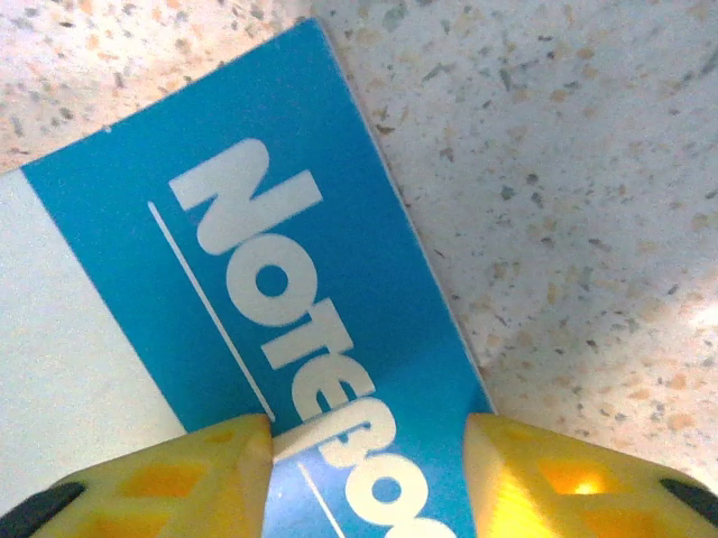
the surface at (290, 321) to the surface at (588, 120) dist (cm): 7
the surface at (588, 120) distance from viewpoint (cm): 7
farther one between the surface at (9, 189) and the surface at (144, 475): surface at (9, 189)
